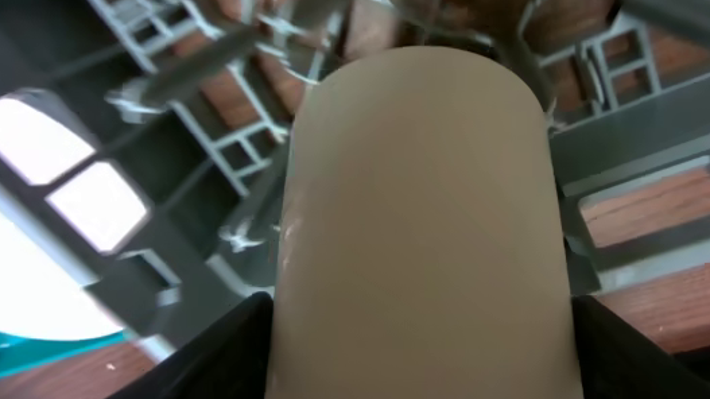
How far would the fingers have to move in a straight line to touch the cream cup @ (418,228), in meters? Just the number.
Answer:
0.03
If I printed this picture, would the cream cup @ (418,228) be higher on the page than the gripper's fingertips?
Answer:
yes
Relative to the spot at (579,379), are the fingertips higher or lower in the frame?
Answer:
higher
